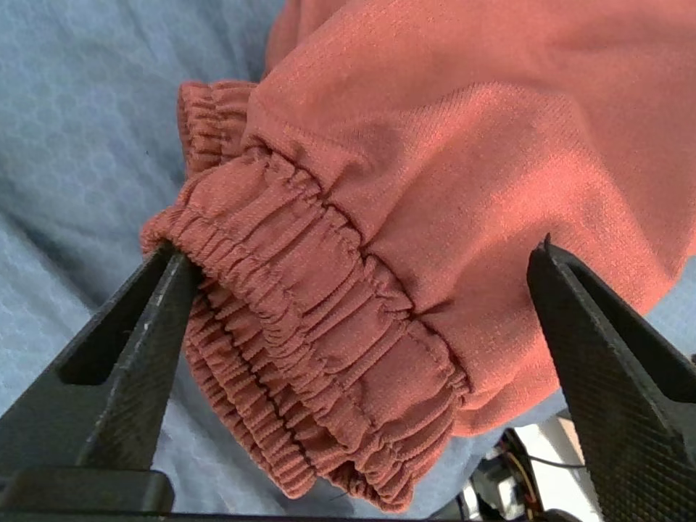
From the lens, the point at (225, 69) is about 180 millimetres away.
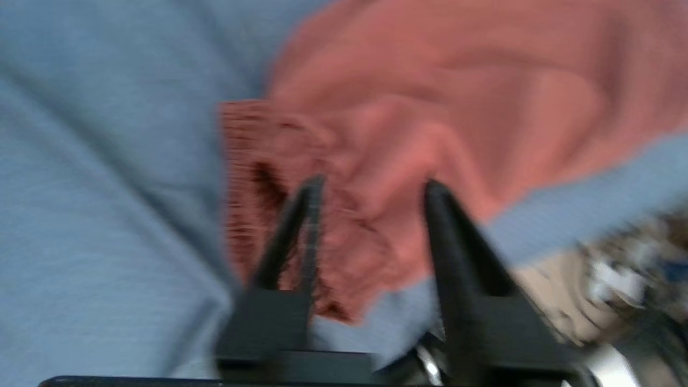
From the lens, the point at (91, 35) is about 199 millimetres away.
